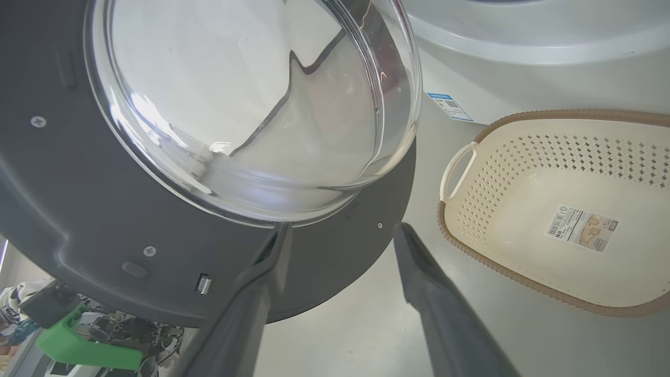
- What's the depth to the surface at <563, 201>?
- 38.8cm
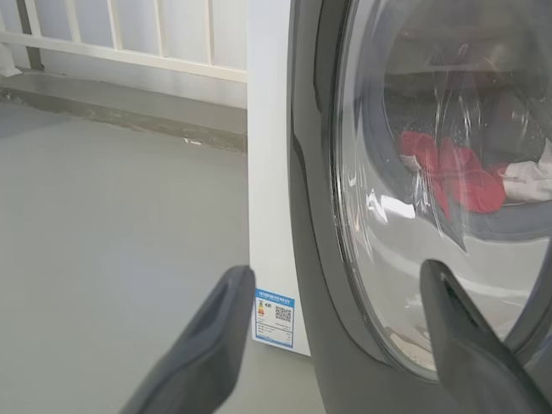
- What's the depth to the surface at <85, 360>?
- 64.4cm
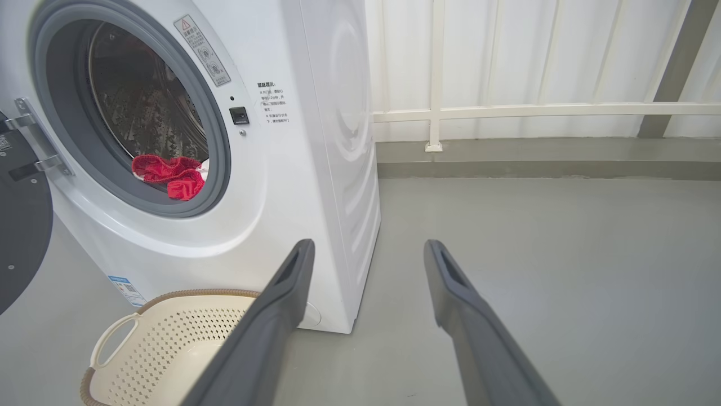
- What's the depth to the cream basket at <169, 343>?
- 52.7cm
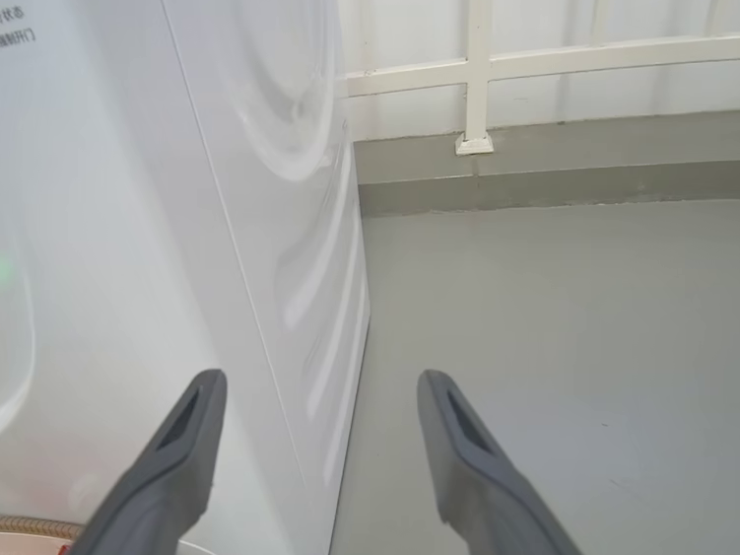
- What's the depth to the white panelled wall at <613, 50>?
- 82.3cm
